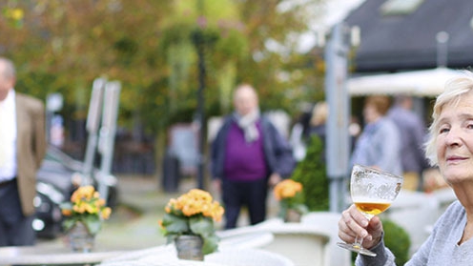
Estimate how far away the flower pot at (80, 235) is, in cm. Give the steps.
Opposite edges: (80, 221), (80, 252)
Actual size ≈ 17.4 cm
Size in pixels = 252 − 221 = 31 px
Focal length ≈ 1040 px
Depth = focal length × actual size ÷ size in pixels = 1040 × 17.4 ÷ 31 = 583.7 cm
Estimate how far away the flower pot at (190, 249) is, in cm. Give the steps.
Opposite edges: (174, 243), (203, 243)
Actual size ≈ 13.6 cm
Size in pixels = 203 − 174 = 29 px
Depth = focal length × actual size ÷ size in pixels = 1040 × 13.6 ÷ 29 = 487.7 cm
